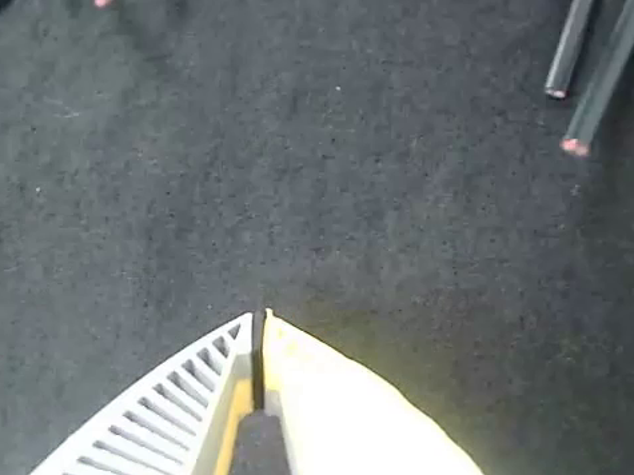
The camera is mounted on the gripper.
Query: Checking: how far is the point at (12, 439) from my camera right now?
A: 6.0 in
B: 10.7 in
Result: A
Query: distance from the point at (477, 239) to the point at (95, 264)?
A: 1.7 in
B: 3.8 in
C: 8.2 in
Result: B
Query: How far apart are the point at (12, 439) and the point at (143, 83) in real space, point to point?
A: 3.9 in
B: 9.2 in
C: 6.0 in
Result: A
Query: Say the depth of the point at (477, 239).
A: 1.7 in
B: 3.1 in
C: 5.7 in
Result: C
Query: What depth would a depth sensor at the camera report for the point at (224, 235)?
A: 14.5 in
B: 6.0 in
C: 9.3 in
D: 22.5 in
Result: B
Query: distance the point at (610, 360) and the point at (36, 458)
A: 3.0 in
B: 1.6 in
C: 5.5 in
Result: C
Query: Guess how far the point at (36, 458) is from the lens.
A: 6.0 in
B: 3.3 in
Result: A
Query: Need depth of the point at (143, 83) from the camera.
A: 2.5 in
B: 3.9 in
C: 1.5 in
D: 6.2 in
Result: D
